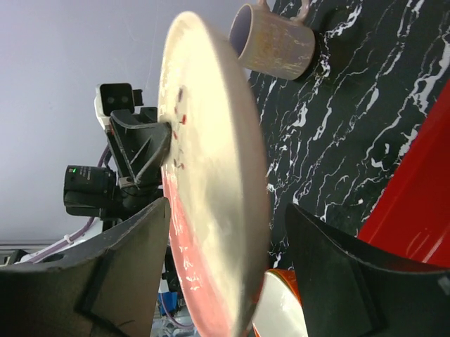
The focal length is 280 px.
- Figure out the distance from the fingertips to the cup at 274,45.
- 32.5cm
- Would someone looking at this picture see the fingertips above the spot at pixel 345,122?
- no
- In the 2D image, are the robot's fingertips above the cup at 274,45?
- no
